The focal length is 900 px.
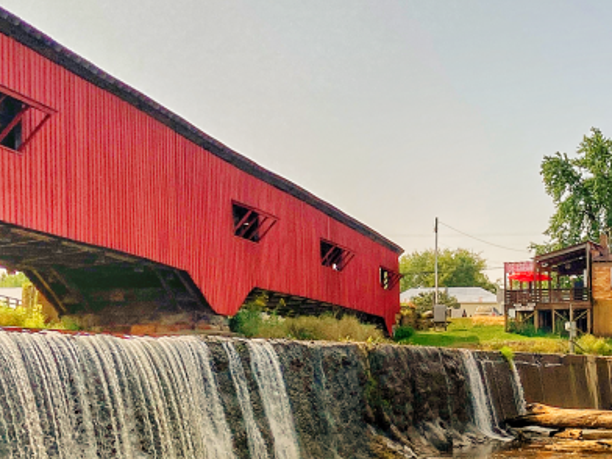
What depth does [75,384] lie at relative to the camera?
12.9m

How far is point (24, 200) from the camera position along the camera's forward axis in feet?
60.4

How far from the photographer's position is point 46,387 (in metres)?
12.4

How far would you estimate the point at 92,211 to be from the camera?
20.3 m

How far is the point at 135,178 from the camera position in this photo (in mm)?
21855

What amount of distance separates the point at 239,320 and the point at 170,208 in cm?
424

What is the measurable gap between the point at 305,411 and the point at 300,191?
1320cm

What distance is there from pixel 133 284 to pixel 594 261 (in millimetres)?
22133

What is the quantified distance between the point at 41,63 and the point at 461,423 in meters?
12.5

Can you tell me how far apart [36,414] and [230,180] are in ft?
47.1

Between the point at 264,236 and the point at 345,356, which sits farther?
the point at 264,236

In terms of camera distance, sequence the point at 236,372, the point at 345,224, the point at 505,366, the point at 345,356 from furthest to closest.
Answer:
the point at 345,224, the point at 505,366, the point at 345,356, the point at 236,372

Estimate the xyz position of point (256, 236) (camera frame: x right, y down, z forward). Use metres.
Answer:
(-1.36, 0.24, 27.59)

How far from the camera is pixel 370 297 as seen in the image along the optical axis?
36.9 m

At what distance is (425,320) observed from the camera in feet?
144

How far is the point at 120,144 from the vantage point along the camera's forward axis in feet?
70.4

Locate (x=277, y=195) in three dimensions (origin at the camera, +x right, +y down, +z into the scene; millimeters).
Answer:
(-784, -1008, 28486)

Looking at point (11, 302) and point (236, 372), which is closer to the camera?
point (236, 372)

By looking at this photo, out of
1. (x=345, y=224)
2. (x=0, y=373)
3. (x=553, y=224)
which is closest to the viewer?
(x=0, y=373)

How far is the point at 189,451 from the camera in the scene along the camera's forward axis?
1426 centimetres

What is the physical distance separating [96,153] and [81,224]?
1.62 m

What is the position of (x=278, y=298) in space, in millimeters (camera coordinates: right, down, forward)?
(-803, 2295, 30072)
